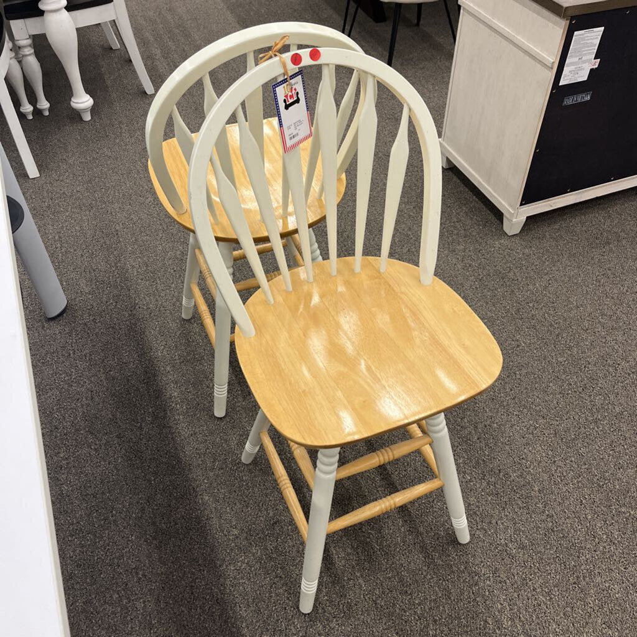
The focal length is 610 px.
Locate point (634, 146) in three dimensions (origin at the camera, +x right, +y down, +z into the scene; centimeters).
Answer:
(108, -59, 207)

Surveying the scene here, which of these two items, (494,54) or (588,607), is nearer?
(588,607)

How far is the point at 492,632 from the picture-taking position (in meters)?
1.24

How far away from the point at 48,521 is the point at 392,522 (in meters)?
0.92

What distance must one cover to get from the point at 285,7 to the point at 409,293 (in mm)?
2919

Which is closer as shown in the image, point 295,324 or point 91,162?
point 295,324

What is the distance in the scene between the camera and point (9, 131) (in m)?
2.66

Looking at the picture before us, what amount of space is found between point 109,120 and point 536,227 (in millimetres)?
1876

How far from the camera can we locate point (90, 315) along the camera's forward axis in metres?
1.87

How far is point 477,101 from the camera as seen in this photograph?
2.05 m

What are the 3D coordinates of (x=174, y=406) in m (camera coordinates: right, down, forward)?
(-0.39, 0.24, 1.64)

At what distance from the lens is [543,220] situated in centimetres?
218

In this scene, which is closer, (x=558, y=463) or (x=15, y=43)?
(x=558, y=463)

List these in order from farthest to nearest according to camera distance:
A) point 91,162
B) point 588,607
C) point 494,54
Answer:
point 91,162 > point 494,54 > point 588,607

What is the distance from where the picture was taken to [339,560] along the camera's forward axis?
1.35m

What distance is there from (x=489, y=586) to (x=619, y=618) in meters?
0.27

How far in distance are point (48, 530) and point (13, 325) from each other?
1.09 feet

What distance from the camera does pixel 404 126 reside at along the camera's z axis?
3.46 ft

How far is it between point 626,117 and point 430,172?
4.13ft

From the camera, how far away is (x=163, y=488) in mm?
1473

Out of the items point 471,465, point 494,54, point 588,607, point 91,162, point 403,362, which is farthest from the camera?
point 91,162

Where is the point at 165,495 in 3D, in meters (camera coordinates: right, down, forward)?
(-0.37, 0.43, 1.46)

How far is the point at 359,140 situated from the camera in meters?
1.05
